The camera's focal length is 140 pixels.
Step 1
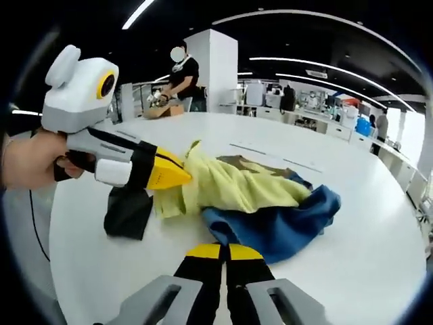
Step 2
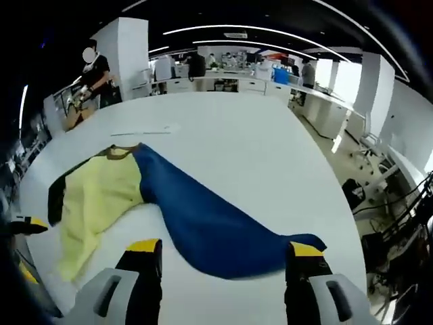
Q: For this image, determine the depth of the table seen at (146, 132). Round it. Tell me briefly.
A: About 41 centimetres from the camera.
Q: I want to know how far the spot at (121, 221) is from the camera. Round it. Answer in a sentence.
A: The depth is 19 centimetres.
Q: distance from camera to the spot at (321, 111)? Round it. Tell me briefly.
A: Depth: 202 centimetres.
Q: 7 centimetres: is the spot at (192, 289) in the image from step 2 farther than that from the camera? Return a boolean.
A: True
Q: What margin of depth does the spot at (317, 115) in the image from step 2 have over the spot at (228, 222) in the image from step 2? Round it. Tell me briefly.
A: 198 centimetres behind.
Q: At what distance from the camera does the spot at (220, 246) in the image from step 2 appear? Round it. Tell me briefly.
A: Close to 16 centimetres.
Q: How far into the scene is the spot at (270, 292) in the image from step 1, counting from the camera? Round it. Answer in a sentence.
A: It's roughly 5 centimetres from the lens.
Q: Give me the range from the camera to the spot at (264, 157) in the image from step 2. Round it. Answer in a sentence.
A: The spot at (264, 157) in the image from step 2 sits about 32 centimetres away.
